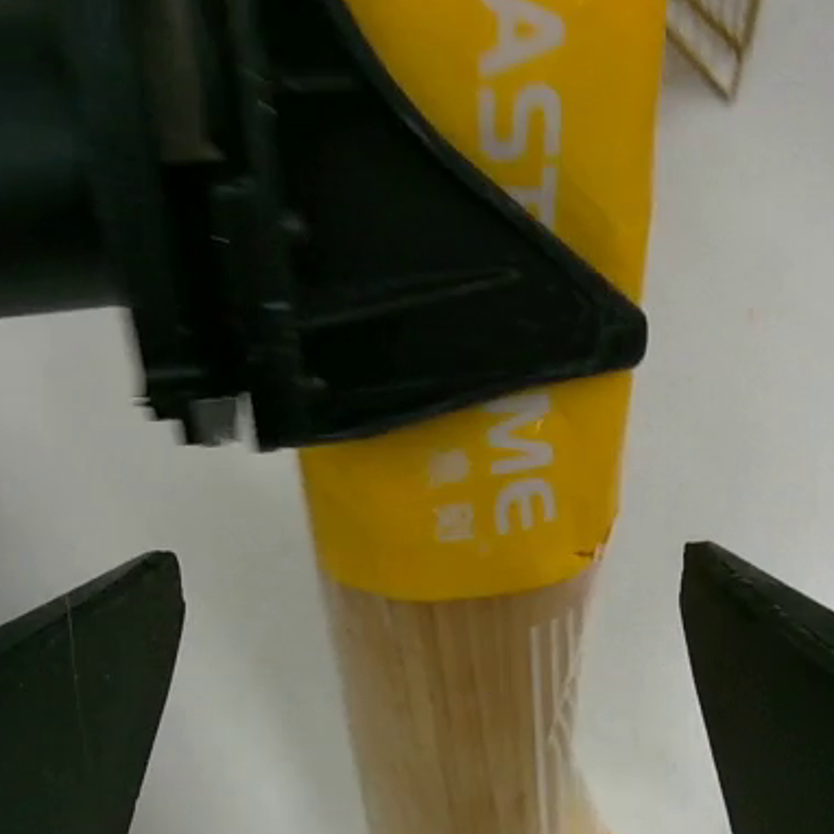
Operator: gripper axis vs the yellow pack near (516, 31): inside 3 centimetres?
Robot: no
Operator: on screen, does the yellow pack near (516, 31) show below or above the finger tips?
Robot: above
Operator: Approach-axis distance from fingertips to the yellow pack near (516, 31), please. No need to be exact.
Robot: 3 inches
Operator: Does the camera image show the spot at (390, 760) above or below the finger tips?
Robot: below
